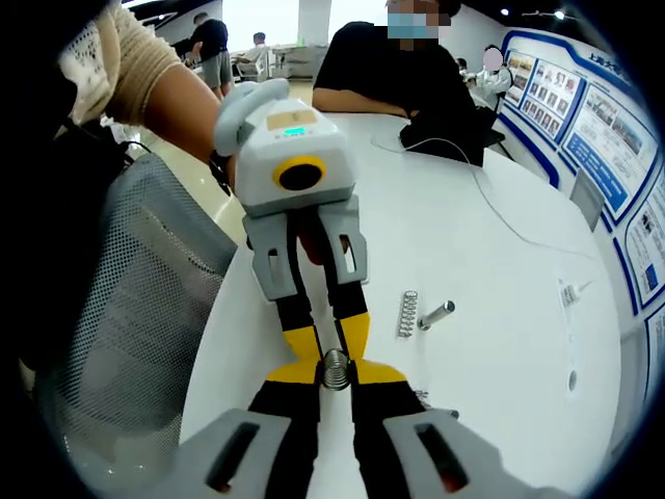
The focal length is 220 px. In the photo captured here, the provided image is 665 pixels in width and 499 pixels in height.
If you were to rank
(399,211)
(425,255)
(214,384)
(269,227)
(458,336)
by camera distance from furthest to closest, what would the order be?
(399,211) > (425,255) > (458,336) > (214,384) > (269,227)

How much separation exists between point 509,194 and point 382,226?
386 mm

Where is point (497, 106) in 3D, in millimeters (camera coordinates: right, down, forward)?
(1619, -1519, 1364)

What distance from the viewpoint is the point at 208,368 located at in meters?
0.18

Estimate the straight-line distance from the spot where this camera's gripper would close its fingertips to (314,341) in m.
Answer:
0.02

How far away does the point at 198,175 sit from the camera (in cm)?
150.1

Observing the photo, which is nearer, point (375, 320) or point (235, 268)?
point (375, 320)

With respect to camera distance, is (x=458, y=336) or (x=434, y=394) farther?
(x=458, y=336)

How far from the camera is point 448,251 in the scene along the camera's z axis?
0.926ft

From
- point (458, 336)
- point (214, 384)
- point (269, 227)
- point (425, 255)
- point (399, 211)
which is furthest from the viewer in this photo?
point (399, 211)

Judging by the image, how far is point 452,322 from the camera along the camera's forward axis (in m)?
0.23

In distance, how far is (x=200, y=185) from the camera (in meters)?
1.43

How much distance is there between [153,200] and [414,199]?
14.13 inches

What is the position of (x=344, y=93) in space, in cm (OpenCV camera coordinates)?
(2.1, -44.5, 47.5)

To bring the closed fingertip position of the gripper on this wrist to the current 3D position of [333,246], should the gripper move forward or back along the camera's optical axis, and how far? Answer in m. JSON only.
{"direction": "forward", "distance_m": 0.022}

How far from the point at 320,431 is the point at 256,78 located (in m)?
4.01

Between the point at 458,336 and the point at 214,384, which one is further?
the point at 458,336

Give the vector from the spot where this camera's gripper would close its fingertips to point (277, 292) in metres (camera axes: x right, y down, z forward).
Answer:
(-0.043, -0.038, 0.013)

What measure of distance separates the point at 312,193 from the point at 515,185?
609 millimetres

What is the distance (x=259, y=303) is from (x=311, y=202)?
135 mm

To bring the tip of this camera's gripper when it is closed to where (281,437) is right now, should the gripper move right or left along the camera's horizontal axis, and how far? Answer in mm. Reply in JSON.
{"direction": "left", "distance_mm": 19}

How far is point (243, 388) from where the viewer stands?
17.3 centimetres

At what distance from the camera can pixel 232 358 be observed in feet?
0.62

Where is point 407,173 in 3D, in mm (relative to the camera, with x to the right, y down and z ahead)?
(132, -156, 374)

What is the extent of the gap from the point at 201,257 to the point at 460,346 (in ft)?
1.08

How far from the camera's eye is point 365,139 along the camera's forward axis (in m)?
0.43

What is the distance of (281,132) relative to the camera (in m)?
0.09
